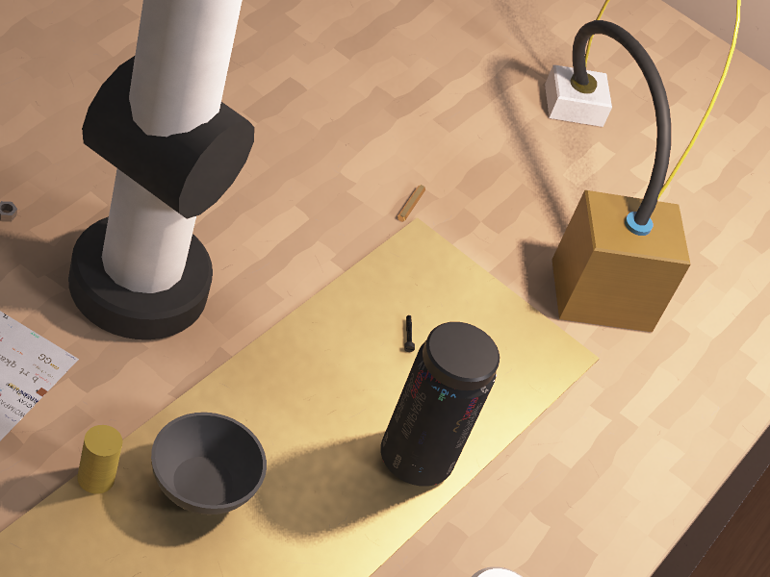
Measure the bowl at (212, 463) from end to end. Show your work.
Actual size ≈ 8.8 cm
Edge pixels: (152, 463), (266, 463)
Size in the image = 266 - 152 = 114 px
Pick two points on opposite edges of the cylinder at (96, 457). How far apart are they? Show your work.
Actual size ≈ 2.8 cm
Edge pixels: (81, 455), (118, 462)
Size in the image = sqrt((118 - 81)^2 + (462 - 455)^2) = 38 px
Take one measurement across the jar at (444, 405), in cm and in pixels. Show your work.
Actual size ≈ 6.2 cm
Edge pixels: (403, 386), (475, 420)
Size in the image = sqrt((475 - 403)^2 + (420 - 386)^2) = 80 px
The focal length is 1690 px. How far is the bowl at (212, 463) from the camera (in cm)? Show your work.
Distance from the camera = focal length * actual size / size in the image = 1690 * 8.8 / 114 = 130.5 cm
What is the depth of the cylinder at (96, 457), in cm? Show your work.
Distance from the camera = focal length * actual size / size in the image = 1690 * 2.8 / 38 = 124.5 cm
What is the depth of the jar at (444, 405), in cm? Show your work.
Distance from the camera = focal length * actual size / size in the image = 1690 * 6.2 / 80 = 131.0 cm
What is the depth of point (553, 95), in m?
1.712
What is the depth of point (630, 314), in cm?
153.6
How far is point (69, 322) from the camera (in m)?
1.404
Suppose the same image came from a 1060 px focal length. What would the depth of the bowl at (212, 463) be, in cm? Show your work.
Distance from the camera = focal length * actual size / size in the image = 1060 * 8.8 / 114 = 81.8 cm
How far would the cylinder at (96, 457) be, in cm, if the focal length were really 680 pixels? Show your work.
Distance from the camera = focal length * actual size / size in the image = 680 * 2.8 / 38 = 50.1 cm
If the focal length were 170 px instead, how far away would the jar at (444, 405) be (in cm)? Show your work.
Distance from the camera = focal length * actual size / size in the image = 170 * 6.2 / 80 = 13.2 cm
